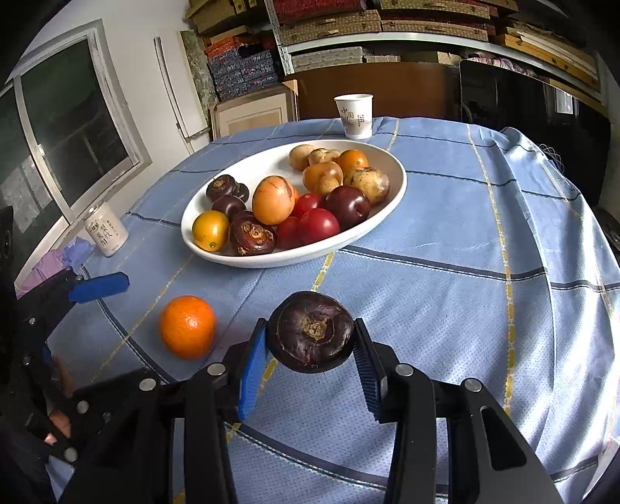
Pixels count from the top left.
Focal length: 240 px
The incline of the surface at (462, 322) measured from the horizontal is 0 deg.
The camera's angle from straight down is 47 deg.
